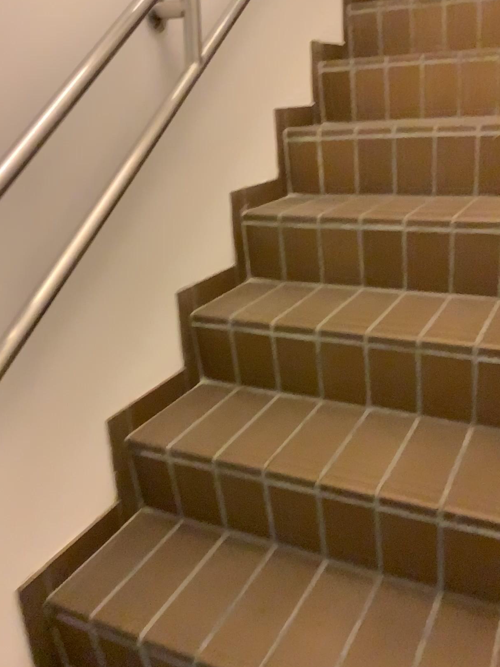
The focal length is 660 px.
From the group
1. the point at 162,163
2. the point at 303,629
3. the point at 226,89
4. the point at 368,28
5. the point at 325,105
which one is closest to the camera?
the point at 303,629

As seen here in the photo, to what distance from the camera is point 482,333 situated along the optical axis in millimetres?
1275

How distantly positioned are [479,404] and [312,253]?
22.8 inches

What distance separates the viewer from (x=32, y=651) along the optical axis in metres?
1.20

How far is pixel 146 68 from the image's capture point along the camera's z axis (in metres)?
1.30

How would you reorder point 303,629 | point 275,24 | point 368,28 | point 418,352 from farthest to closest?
1. point 368,28
2. point 275,24
3. point 418,352
4. point 303,629

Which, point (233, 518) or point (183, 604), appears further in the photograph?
point (233, 518)

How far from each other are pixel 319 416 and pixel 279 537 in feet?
0.86

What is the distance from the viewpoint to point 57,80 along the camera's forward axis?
1.10m

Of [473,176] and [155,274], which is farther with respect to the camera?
[473,176]

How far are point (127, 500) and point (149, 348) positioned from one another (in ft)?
1.05

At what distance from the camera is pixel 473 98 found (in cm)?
185

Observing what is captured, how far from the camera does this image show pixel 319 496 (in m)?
1.18

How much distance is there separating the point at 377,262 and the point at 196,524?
2.40 feet

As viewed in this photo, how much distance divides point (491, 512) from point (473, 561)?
0.35 ft

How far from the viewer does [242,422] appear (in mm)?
1393

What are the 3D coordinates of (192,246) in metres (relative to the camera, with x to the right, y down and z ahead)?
(-0.13, -0.20, 1.53)

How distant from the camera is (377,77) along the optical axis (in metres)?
2.05

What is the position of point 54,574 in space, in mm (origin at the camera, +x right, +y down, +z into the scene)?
(-356, 437, 1224)

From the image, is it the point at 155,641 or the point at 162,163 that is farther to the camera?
the point at 162,163

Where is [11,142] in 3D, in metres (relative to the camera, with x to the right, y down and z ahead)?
(-0.37, -0.30, 1.03)

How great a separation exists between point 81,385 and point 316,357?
494 millimetres

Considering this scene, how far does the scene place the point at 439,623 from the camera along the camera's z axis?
1.08m
